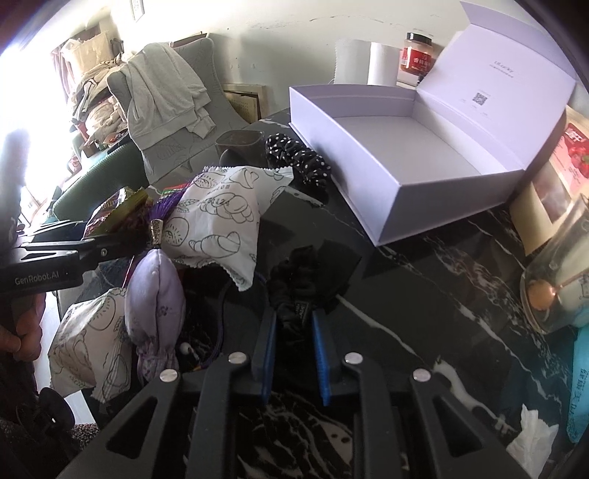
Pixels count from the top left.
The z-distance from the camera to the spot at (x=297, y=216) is 18.5 cm.
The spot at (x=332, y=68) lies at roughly 50.1 cm from the camera.
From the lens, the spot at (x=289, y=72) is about 60.1 cm away.
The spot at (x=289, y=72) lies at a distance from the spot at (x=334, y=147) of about 68.9 cm.
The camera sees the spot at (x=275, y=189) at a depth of 15.8 cm.
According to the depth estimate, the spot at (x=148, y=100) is 52.4 cm from the camera.
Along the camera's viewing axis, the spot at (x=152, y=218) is 13.1 cm out.
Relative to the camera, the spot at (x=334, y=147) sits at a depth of 17.9 cm.
